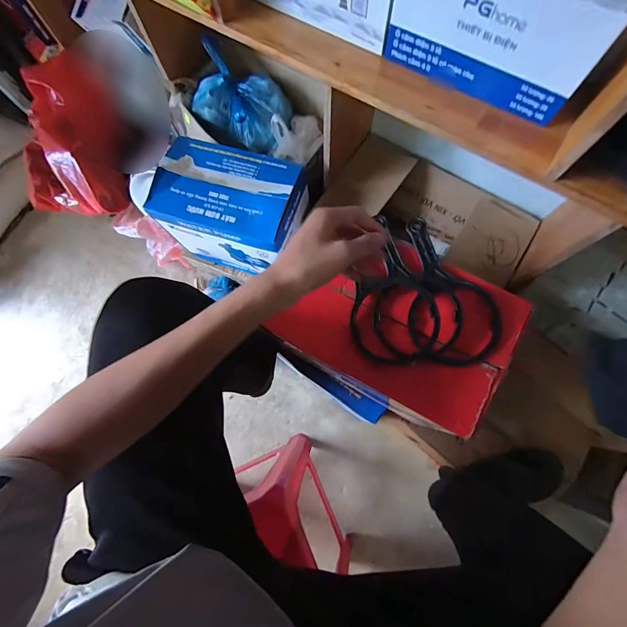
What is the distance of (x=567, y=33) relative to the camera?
0.39m

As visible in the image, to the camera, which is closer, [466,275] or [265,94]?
[466,275]

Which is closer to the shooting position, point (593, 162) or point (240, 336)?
point (240, 336)

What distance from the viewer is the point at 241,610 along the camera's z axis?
1.095 feet

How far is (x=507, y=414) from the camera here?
0.77m

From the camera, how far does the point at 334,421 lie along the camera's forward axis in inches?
40.56

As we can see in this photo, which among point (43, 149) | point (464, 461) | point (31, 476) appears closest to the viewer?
point (31, 476)

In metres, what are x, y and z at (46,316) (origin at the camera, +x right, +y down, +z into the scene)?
(-1.020, 0.013, 1.223)

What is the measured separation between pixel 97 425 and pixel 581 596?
0.40 m

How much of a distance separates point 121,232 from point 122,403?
38.48 inches

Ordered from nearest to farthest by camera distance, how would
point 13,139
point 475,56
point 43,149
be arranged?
point 475,56 → point 43,149 → point 13,139

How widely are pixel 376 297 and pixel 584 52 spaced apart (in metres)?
0.40

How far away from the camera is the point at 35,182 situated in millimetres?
1061

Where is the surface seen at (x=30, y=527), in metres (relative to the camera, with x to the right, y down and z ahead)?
(-0.200, 0.152, 0.227)

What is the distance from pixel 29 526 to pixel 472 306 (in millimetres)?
548

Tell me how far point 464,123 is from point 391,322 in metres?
0.34

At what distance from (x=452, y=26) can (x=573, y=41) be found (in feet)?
0.50

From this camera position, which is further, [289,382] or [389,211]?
[289,382]

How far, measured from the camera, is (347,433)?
1018 millimetres

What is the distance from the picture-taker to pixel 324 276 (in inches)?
12.10

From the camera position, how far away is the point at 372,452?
3.244ft

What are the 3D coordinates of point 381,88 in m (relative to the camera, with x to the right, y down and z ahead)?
(0.121, -0.403, 0.574)

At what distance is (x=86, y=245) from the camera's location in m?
1.23
